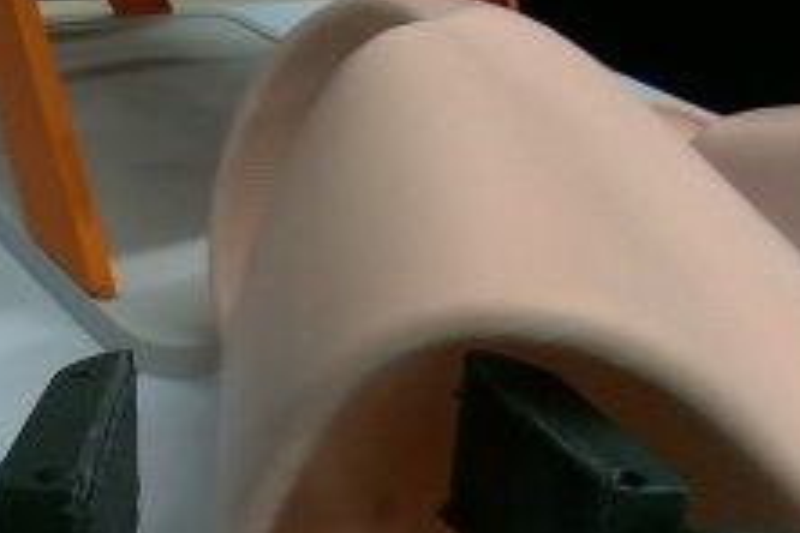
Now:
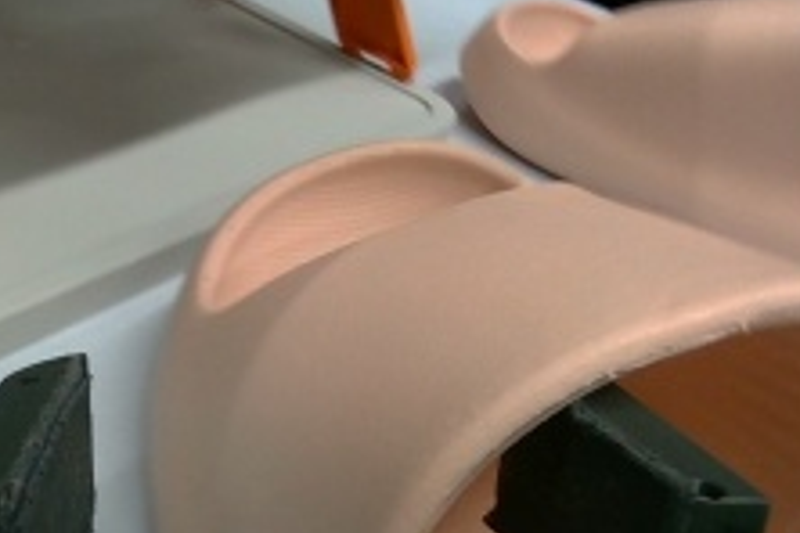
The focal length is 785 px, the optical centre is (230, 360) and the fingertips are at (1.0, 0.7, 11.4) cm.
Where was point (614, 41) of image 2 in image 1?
[730, 140]
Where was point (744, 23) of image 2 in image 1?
out of view
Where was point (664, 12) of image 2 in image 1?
[777, 118]
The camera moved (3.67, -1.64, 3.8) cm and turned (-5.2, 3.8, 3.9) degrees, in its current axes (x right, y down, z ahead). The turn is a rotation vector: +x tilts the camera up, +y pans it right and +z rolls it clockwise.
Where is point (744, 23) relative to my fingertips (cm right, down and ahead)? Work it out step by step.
Match in image 1: out of view, so can't triangulate
Depth ≈ 25.3 cm
Right of the camera ≈ 16.7 cm
Down from the camera ≈ -11.0 cm
Offset = (right, down, depth) − fingertips = (16.7, -11.0, 25.3) − (1.0, 0.7, 11.4) = (15.7, -11.7, 13.9) cm
Is that point where the fingertips would close? no
